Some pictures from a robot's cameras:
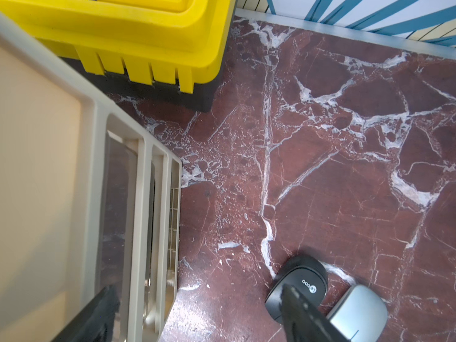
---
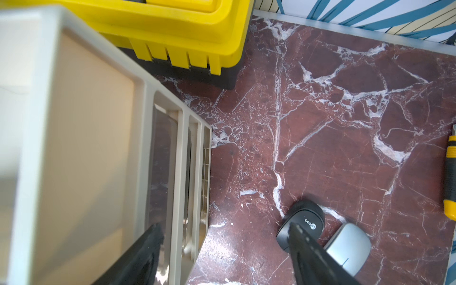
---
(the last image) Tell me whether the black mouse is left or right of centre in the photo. right
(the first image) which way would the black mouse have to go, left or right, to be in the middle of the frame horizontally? left
